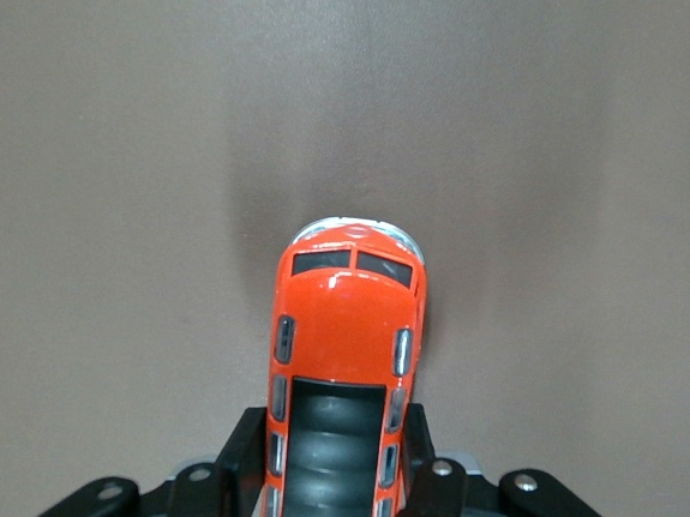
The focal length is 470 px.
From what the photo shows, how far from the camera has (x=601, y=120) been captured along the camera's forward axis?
167mm

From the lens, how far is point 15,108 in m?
0.181

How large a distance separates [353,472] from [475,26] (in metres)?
0.156

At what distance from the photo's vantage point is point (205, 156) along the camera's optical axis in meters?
0.178

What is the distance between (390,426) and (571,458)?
98 mm

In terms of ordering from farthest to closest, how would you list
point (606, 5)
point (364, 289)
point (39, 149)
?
point (39, 149), point (606, 5), point (364, 289)

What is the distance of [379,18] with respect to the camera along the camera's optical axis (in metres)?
0.167

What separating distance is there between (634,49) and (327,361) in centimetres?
15.5

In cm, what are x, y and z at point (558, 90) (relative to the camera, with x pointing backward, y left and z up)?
(-16.6, -7.8, 6.2)

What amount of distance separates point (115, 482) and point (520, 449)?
148mm

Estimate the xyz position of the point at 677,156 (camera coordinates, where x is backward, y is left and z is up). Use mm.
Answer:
(-166, -124, 38)

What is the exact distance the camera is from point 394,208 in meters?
0.176

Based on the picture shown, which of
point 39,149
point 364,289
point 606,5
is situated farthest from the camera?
point 39,149

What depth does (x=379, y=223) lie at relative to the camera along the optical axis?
17.5 centimetres

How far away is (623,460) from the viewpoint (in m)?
0.184

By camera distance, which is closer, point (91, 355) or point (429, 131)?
point (429, 131)

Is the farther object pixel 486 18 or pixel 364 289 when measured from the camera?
pixel 486 18

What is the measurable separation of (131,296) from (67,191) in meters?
0.048

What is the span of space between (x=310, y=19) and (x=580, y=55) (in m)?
0.099

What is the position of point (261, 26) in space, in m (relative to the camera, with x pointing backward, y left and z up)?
(-0.170, 0.031, 0.085)

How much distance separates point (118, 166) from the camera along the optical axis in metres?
0.181

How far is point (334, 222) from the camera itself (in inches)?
6.16

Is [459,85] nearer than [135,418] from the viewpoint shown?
Yes
